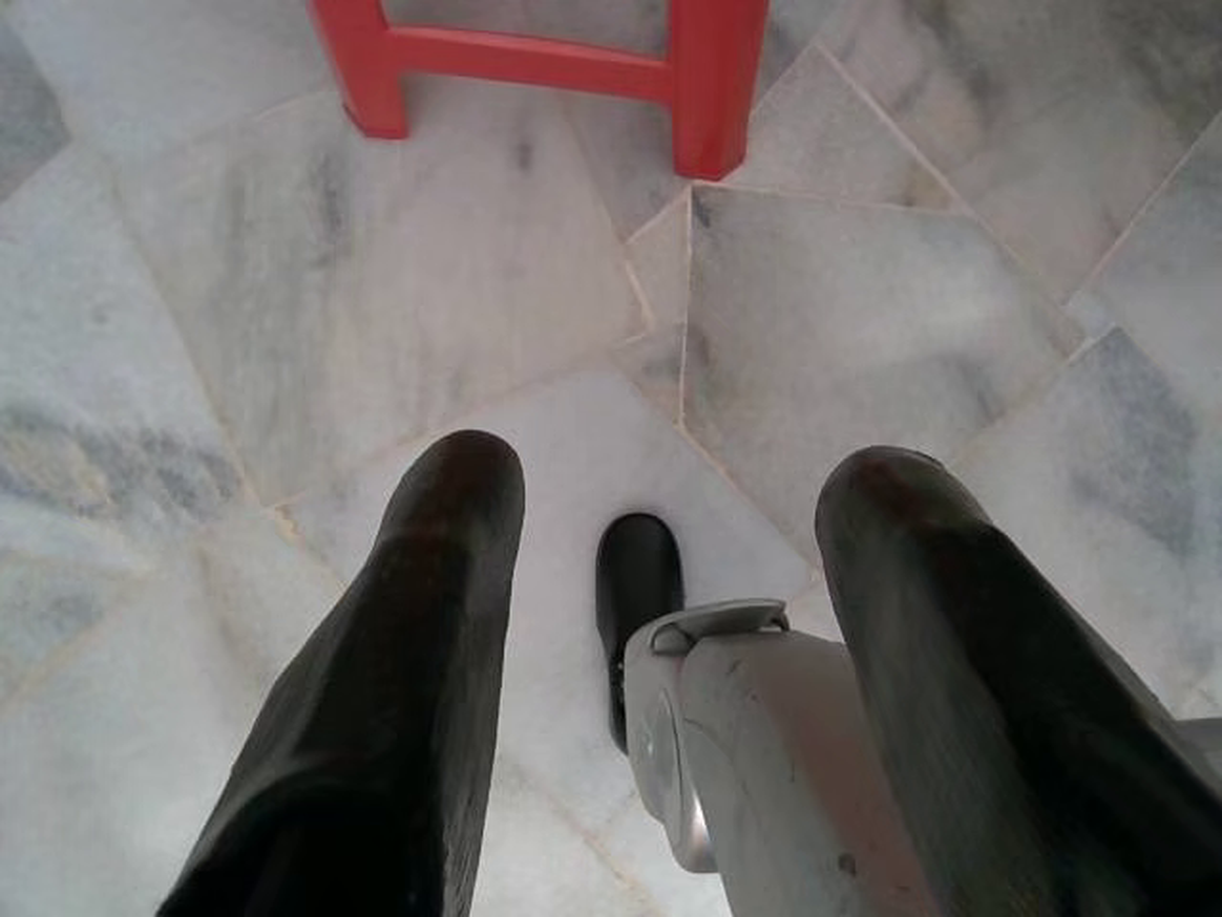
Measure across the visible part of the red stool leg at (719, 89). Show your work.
Real size ~ 5.9 cm
Edge pixels: (674, 89), (753, 89)
Size in pixels = 753 - 674 = 79 px
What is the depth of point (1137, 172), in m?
0.69
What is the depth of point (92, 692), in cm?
65.6
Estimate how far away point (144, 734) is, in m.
0.65
